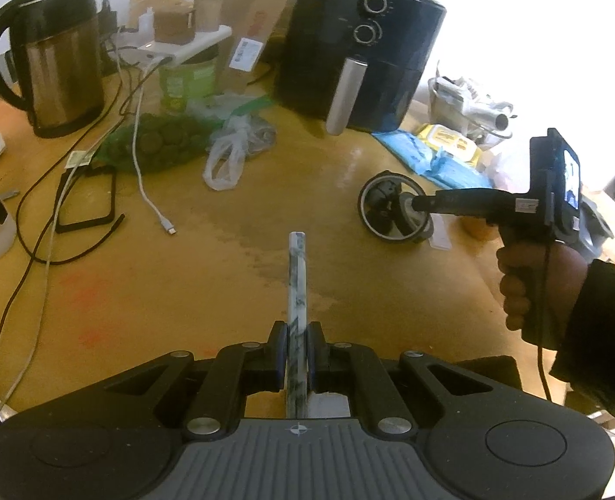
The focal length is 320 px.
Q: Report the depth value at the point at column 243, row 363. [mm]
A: Maybe 91mm.
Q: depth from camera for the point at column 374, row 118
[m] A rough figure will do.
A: Estimated at 0.54m.
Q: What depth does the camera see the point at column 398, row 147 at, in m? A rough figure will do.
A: About 0.54m from the camera.
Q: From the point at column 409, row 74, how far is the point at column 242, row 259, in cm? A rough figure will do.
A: The distance is about 41cm.
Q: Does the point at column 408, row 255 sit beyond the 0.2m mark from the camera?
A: Yes
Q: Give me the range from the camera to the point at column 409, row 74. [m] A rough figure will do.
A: It's roughly 0.47m from the lens.
